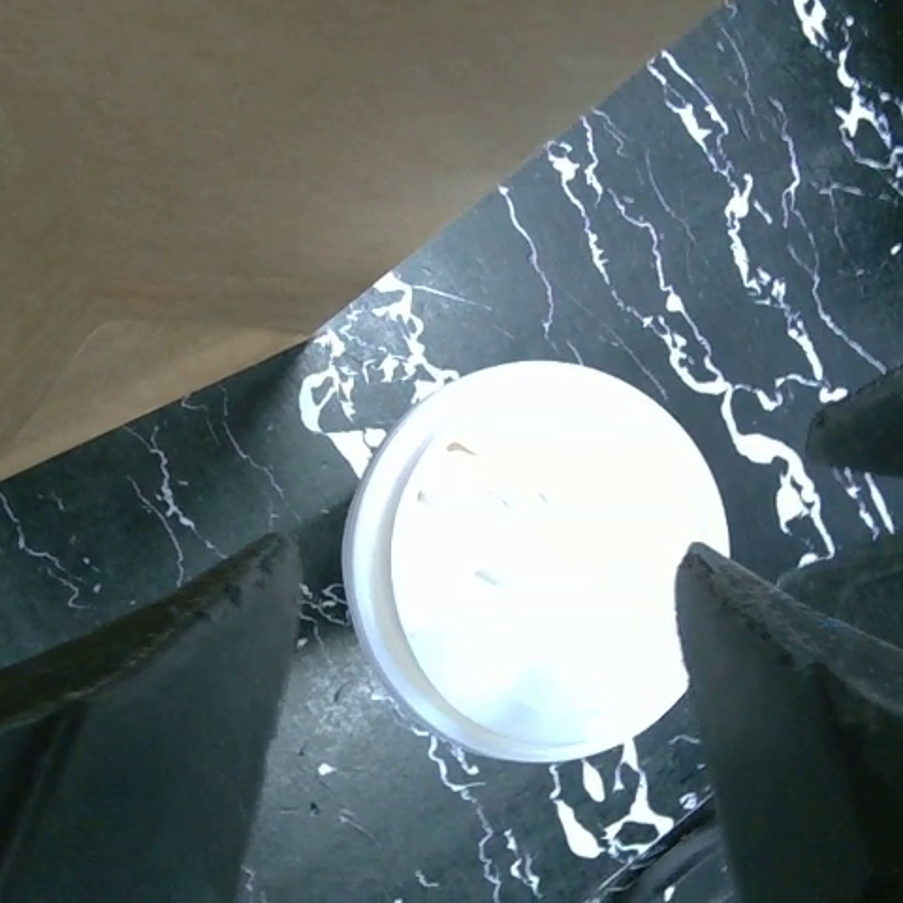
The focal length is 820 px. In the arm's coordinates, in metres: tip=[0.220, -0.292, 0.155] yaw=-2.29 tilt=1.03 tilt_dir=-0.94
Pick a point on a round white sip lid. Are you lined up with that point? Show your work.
Round white sip lid: at (537, 503)
Going straight down, the gripper lands at: (455, 555)
Gap right in the picture ≈ 0.018 m
Gap up in the picture ≈ 0.012 m
Picture right, in the arm's axes = (cos(yaw), sin(yaw)) = (cos(-2.29), sin(-2.29)) = (-0.659, -0.752)
Picture up, in the arm's axes = (-sin(yaw), cos(yaw)) = (0.752, -0.659)
Move = gap right · picture right + gap up · picture up = 0.018 · (-0.659, -0.752) + 0.012 · (0.752, -0.659) = (-0.003, -0.021) m
Target = tip + move = (0.220, -0.292) + (-0.003, -0.021) = (0.217, -0.313) m
Length of the move = √((-0.003)² + (-0.021)²) = 0.021 m
Lined up (within 0.02 m)? 0.021 ≥ 0.02, so no
